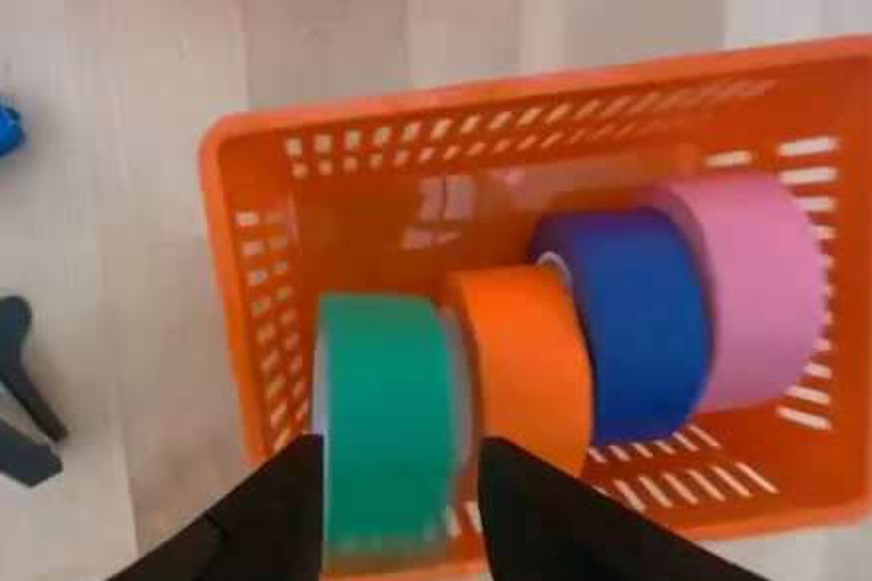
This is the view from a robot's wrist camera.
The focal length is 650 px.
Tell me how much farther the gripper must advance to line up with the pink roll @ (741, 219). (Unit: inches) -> 1.9 inches
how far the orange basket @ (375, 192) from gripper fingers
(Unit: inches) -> 4.2 inches
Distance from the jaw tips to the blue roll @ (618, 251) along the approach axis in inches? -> 2.0 inches
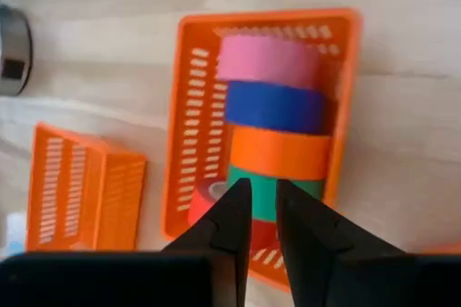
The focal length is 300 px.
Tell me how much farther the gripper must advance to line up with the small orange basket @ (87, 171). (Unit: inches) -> 8.1 inches
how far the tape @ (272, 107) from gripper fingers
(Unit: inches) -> 2.5 inches
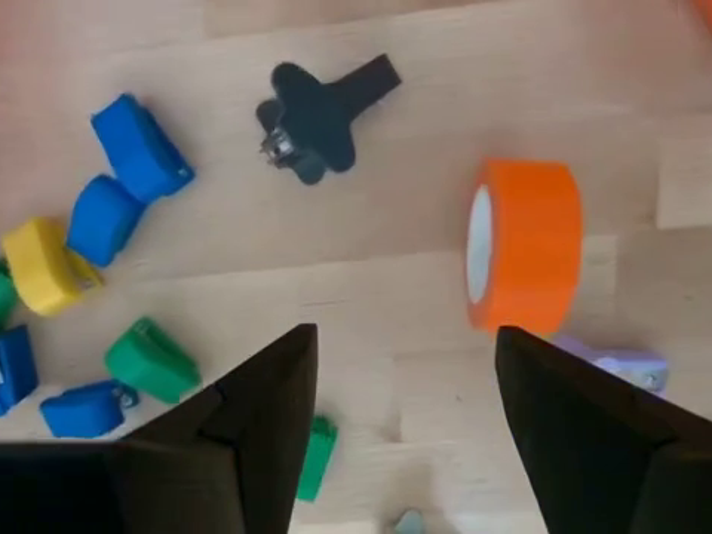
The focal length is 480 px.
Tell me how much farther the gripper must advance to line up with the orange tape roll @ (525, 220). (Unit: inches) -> 1.6 inches
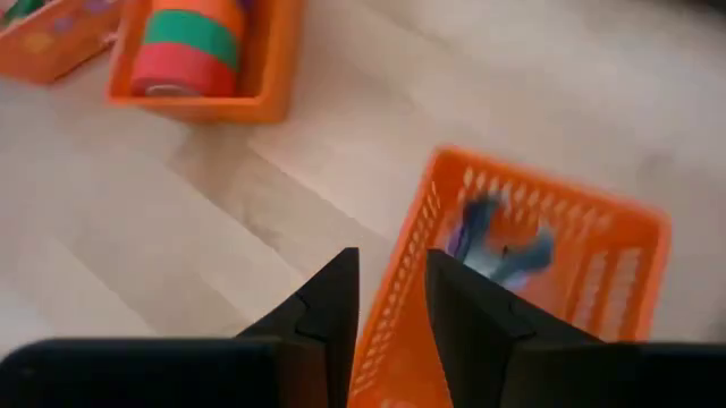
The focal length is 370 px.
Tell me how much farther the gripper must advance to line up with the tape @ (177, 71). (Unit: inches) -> 5.6 inches
